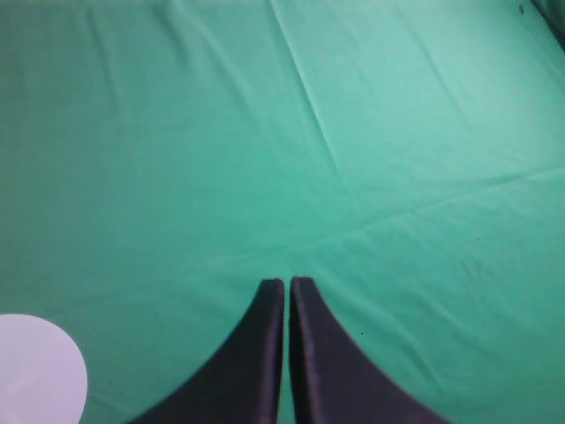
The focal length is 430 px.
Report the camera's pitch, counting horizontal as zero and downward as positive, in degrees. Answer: 62
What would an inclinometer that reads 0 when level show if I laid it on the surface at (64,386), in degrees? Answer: 5
